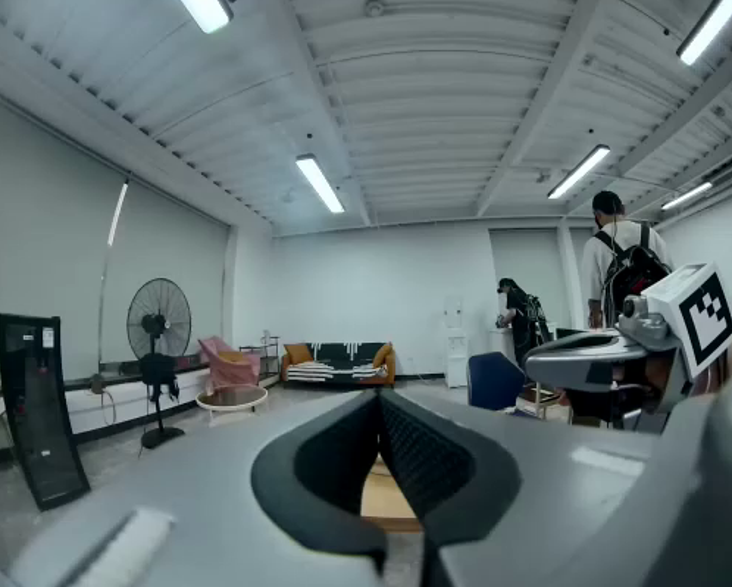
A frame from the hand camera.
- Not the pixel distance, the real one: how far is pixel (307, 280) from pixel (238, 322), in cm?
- 144 cm.
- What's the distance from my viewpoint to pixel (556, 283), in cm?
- 343 cm.
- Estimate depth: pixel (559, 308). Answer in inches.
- 133 in.
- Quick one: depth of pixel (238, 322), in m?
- 3.23 m.
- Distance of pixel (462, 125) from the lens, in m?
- 1.78 m.
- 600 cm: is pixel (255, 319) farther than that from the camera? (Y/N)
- N.
